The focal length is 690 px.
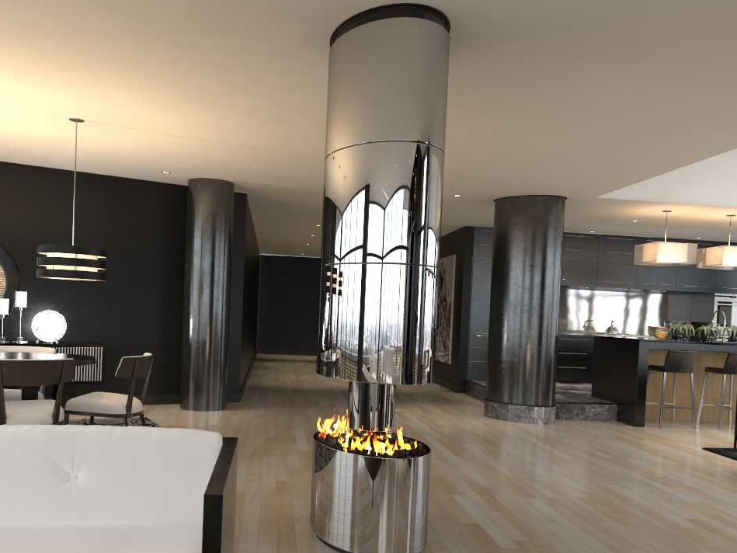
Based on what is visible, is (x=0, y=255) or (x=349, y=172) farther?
(x=0, y=255)

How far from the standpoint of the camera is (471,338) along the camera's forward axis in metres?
11.2

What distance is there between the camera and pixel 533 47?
12.8ft

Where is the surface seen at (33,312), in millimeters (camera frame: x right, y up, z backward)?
(-3790, -410, -7719)

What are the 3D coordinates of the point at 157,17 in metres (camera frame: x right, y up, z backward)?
(-1.11, 1.35, -3.71)

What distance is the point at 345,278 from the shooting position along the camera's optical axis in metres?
3.50

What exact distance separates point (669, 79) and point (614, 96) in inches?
16.1

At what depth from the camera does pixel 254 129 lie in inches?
231

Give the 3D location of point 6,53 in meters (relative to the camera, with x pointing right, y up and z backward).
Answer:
(-2.22, 1.36, -4.32)

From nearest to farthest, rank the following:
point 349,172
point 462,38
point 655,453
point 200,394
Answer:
point 349,172, point 462,38, point 655,453, point 200,394

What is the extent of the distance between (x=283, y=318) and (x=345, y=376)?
15694 mm

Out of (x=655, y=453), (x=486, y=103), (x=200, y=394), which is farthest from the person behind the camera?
(x=200, y=394)

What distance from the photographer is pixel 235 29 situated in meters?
3.83

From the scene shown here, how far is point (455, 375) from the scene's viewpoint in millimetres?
11336

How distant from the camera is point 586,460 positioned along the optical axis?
6.09 meters

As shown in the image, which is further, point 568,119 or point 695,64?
point 568,119

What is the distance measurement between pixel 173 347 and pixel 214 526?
7.06 m

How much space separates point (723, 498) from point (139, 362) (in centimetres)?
464

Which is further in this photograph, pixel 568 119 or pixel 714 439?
pixel 714 439

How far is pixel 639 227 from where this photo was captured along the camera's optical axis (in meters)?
10.6

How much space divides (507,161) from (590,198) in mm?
2198

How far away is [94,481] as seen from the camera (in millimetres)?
2249

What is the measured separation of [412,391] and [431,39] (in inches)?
321
